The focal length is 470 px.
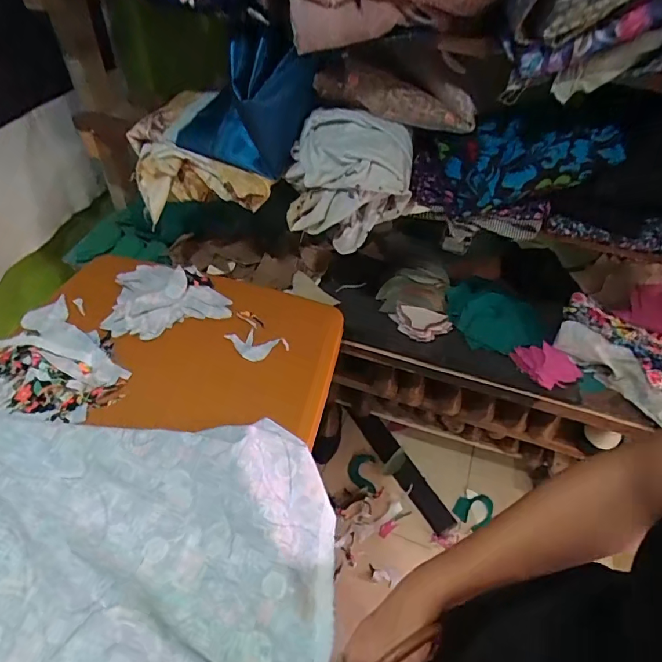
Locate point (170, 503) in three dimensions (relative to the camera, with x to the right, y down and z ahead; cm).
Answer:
(-18.4, 19.8, 53.3)

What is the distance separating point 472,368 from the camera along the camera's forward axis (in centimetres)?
84.9

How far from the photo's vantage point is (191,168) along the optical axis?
77.5cm

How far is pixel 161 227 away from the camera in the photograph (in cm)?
100.5

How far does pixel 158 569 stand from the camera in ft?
1.62

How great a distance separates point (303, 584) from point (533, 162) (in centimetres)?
61.1

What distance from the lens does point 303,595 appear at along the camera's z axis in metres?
0.49

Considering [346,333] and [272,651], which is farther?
[346,333]

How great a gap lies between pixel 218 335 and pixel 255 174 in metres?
0.27

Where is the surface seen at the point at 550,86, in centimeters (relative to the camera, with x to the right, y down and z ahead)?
(27.6, -30.7, 58.3)

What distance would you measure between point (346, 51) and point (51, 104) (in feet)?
2.05

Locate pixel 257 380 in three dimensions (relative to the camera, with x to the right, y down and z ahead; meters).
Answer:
(-0.114, 0.077, 0.722)

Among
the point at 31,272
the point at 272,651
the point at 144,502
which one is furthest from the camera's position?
the point at 31,272

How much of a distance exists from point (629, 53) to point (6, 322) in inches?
45.06

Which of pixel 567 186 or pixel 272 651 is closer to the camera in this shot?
pixel 272 651

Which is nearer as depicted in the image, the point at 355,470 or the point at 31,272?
the point at 31,272

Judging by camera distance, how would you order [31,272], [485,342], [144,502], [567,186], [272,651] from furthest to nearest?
[31,272], [485,342], [567,186], [144,502], [272,651]

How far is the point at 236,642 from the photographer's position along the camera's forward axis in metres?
0.46

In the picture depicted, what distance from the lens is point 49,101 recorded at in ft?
2.96

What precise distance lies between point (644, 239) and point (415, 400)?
55.4 cm

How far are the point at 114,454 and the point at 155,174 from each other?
47.5 centimetres

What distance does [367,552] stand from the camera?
121.2cm

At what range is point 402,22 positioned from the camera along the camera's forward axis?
62.2 centimetres
